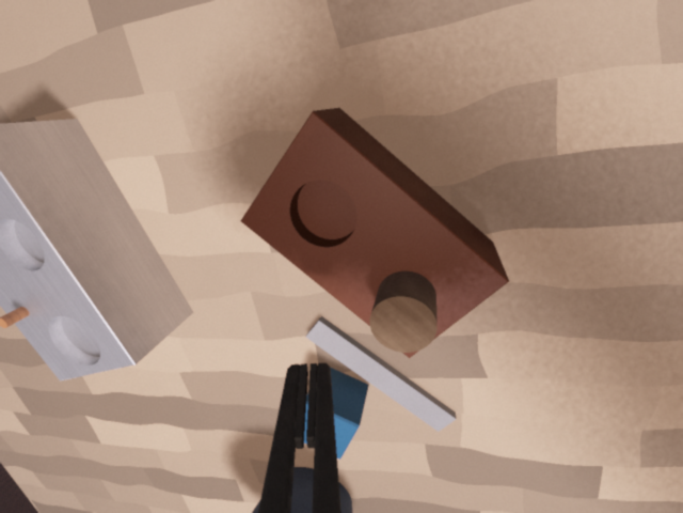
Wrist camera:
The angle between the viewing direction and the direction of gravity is 28°.
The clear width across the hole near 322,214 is 1.1 inches.
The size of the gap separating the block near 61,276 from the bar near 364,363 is 3.1 inches.
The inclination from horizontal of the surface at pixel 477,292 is 0°.
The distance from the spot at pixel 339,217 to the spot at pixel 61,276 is 5.4 inches.
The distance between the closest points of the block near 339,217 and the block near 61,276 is 3.5 inches.
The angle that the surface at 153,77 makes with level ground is 0°.
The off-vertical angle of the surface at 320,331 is 89°.
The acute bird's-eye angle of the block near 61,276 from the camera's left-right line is 68°.
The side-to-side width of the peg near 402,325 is 0.9 inches.
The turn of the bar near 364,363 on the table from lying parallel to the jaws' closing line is 36°.
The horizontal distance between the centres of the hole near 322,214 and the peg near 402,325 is 1.8 inches.
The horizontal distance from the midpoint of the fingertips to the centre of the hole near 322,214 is 1.5 inches.
